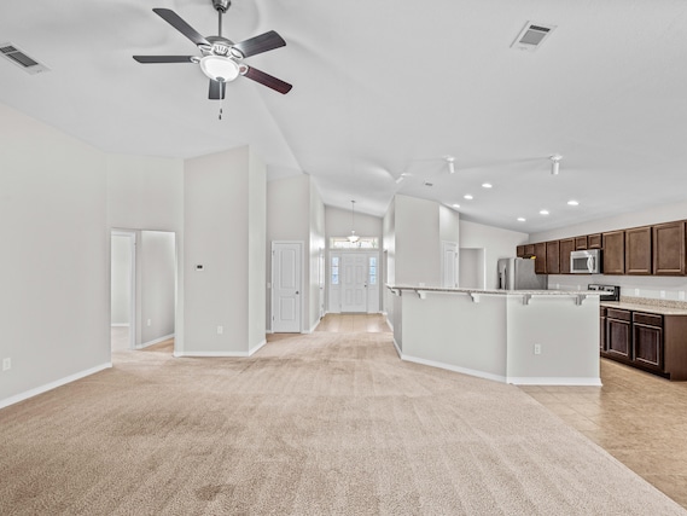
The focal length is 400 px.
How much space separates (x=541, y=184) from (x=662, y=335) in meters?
2.46

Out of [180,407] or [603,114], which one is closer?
[603,114]

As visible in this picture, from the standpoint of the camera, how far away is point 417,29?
8.83 feet

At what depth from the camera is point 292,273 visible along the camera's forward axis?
857 centimetres

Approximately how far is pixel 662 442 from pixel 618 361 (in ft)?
9.92

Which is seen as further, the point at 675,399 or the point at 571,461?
the point at 675,399

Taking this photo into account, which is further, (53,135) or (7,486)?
(53,135)

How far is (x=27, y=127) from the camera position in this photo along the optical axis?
4348 mm

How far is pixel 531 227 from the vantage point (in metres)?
9.08

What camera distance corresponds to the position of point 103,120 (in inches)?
187

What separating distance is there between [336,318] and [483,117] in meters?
8.00

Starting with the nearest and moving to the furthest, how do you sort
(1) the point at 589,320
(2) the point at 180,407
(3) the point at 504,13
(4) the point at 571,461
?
1. (3) the point at 504,13
2. (4) the point at 571,461
3. (2) the point at 180,407
4. (1) the point at 589,320

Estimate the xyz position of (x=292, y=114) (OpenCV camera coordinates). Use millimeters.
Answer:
(-624, -1783, 4962)

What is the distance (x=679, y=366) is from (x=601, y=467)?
321 cm

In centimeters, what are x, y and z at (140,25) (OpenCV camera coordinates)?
(-157, -180, 315)

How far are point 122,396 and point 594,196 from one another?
260 inches

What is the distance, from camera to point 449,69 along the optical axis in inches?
123

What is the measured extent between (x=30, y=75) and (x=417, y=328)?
5223 mm

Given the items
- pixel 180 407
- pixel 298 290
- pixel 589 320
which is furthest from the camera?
pixel 298 290

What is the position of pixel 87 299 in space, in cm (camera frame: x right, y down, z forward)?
(-332, 53, 527)

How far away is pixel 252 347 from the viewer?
6464mm

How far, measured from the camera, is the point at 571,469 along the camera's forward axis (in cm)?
269

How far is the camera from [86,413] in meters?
3.87
